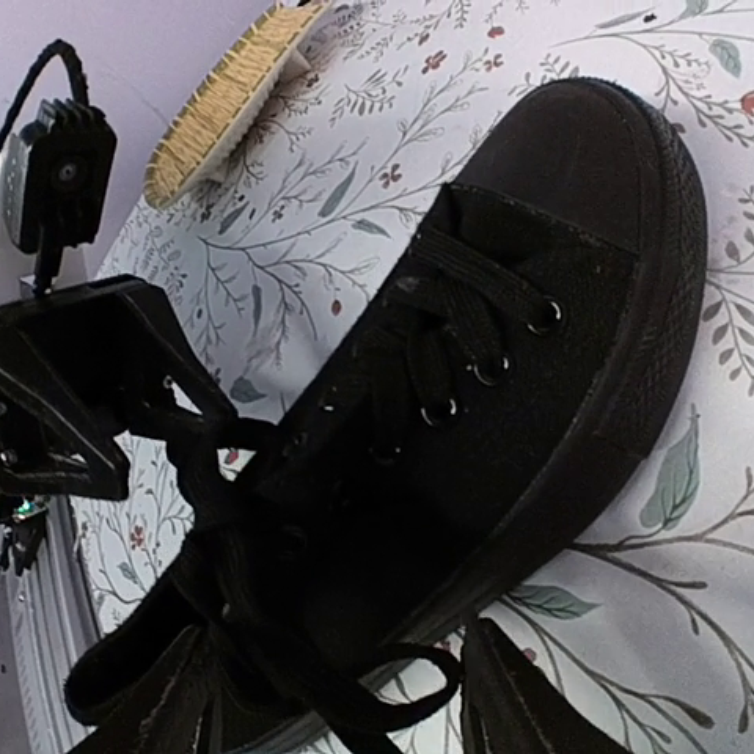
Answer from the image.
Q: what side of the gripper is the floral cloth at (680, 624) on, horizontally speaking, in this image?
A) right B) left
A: A) right
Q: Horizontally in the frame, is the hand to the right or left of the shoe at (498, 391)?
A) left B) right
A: A) left
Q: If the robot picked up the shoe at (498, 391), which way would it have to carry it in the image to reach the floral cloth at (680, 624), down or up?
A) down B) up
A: A) down
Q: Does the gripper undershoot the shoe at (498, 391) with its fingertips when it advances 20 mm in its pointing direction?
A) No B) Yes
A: B) Yes
